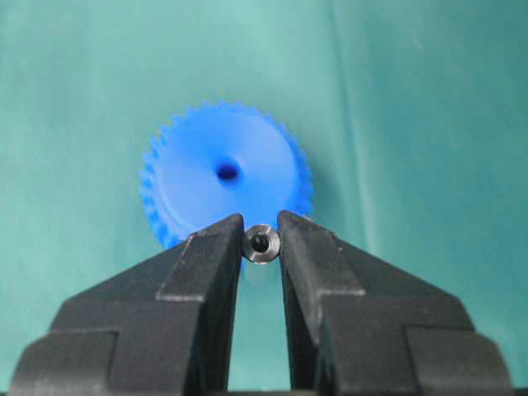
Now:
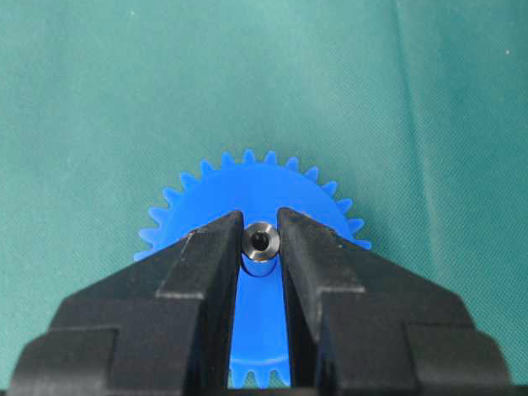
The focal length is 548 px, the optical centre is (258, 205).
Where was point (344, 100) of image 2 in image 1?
[294, 74]
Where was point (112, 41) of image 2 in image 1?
[120, 27]
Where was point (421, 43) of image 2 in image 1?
[353, 35]
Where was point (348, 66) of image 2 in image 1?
[298, 50]
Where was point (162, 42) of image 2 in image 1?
[158, 29]
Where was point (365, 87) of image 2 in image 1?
[310, 65]
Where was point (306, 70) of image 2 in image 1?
[266, 52]
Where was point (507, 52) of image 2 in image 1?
[418, 44]
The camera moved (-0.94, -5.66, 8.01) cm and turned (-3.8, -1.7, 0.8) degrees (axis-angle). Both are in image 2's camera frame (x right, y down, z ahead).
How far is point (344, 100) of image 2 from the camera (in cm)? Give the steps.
Same point in image 1: (294, 74)
Lens distortion: small
Without the rotation = (294, 74) rotated by (3.8, 1.7, -0.8) degrees = (309, 34)
Disparity in y = 34 − 100 = -66 px
Pixels from centre = 34 − 205 = -171 px
Depth = (focal length × move down − pixels from centre × move ahead) ÷ disparity = (548 × (-5.66) − (-171) × 8.01) ÷ (-66) = (-3101.68 − (-1369.71)) ÷ (-66) = -1731.97 ÷ (-66) = 26.2 cm
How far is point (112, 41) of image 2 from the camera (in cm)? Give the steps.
Same point in image 1: (120, 27)
Lens distortion: small
Without the rotation = (120, 27) rotated by (3.8, 1.7, -0.8) degrees = (131, -11)
Disparity in y = -11 − 41 = -52 px
Pixels from centre = -11 − 205 = -216 px
Depth = (focal length × move down − pixels from centre × move ahead) ÷ disparity = (548 × (-5.66) − (-216) × 8.01) ÷ (-52) = (-3101.68 − (-1730.16)) ÷ (-52) = -1371.52 ÷ (-52) = 26.4 cm
